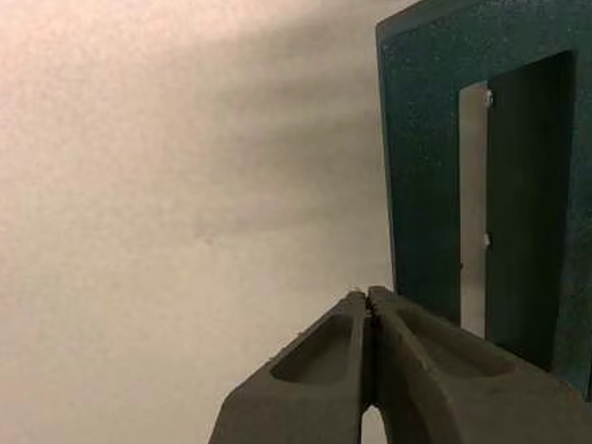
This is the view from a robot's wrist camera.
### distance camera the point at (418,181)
131 mm.

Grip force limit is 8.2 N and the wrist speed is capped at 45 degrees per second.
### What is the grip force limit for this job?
8.2 N

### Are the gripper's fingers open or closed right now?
Closed, with the tips together.

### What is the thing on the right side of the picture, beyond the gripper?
It is a dark green, speckled panel with a rectangular opening and a darker flap in it.

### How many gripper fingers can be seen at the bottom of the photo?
Two fingers.

